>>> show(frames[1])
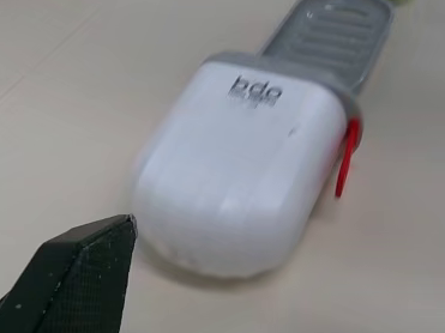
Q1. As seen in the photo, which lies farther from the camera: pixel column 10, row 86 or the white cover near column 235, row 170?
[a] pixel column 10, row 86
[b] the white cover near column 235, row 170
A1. [a] pixel column 10, row 86

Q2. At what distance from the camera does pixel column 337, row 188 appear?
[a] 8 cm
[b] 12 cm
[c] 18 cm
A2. [c] 18 cm

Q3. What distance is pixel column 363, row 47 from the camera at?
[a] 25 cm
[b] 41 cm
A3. [a] 25 cm

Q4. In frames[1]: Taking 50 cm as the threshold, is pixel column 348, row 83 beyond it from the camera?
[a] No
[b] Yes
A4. [a] No

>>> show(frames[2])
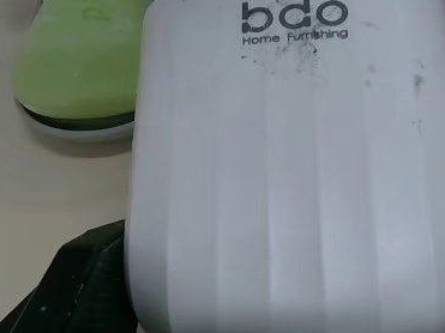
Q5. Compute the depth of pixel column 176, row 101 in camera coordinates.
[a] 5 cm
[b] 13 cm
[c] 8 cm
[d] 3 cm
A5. [c] 8 cm

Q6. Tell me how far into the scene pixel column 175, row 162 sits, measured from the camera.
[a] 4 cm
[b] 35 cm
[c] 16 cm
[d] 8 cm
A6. [d] 8 cm

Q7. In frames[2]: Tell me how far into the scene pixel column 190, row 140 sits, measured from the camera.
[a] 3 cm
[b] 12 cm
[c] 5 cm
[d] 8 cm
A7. [d] 8 cm

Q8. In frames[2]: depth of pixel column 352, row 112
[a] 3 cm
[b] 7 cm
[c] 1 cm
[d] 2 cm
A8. [b] 7 cm

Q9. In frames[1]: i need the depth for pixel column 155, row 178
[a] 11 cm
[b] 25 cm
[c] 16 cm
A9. [c] 16 cm

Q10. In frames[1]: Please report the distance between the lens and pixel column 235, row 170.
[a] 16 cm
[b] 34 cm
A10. [a] 16 cm

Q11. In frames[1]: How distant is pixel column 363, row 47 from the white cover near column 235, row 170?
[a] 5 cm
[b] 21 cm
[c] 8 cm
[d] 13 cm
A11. [d] 13 cm

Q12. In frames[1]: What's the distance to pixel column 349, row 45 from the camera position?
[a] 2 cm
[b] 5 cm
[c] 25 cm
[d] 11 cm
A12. [c] 25 cm

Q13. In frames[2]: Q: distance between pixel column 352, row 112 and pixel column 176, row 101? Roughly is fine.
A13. 3 cm

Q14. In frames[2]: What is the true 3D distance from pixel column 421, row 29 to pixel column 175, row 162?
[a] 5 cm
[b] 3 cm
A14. [a] 5 cm

